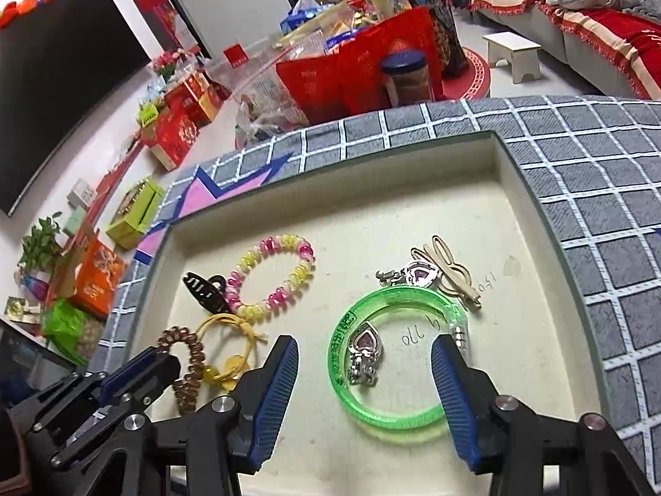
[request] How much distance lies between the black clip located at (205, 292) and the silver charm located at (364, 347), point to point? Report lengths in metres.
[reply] Approx. 0.123 metres.
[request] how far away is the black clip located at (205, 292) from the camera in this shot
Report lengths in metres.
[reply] Approx. 0.204 metres.
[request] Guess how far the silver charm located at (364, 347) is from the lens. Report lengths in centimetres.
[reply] Approx. 16.3 centimetres.
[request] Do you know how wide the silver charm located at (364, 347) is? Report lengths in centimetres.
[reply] Approx. 1.8 centimetres.
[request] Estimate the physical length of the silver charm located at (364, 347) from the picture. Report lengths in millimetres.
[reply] Approx. 33 millimetres.
